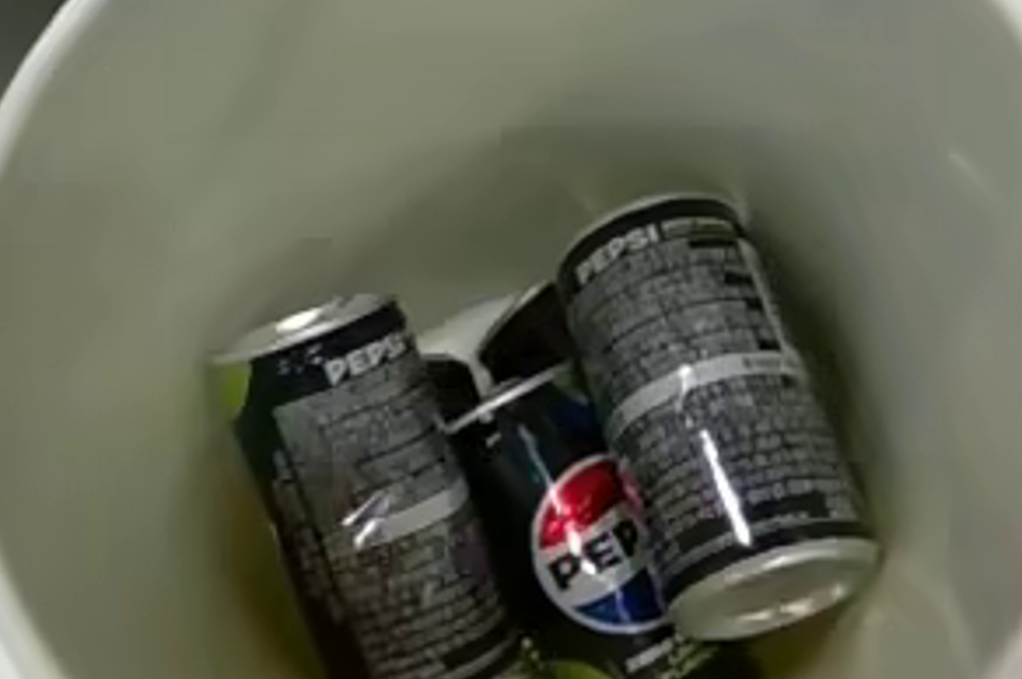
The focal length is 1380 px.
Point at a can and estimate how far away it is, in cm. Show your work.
Position in the image: (743, 488)
Opposite edges: (634, 204), (790, 620)
Span in the image = √((790 - 634)² + (620 - 204)²) = 444 px
Real span ≈ 10.7 cm
Distance from the camera = focal length × real span / span in the image = 1380 × 10.7 / 444 = 33.3 cm
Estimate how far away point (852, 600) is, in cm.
31.9
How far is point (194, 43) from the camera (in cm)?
29.1
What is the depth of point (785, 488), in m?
0.307
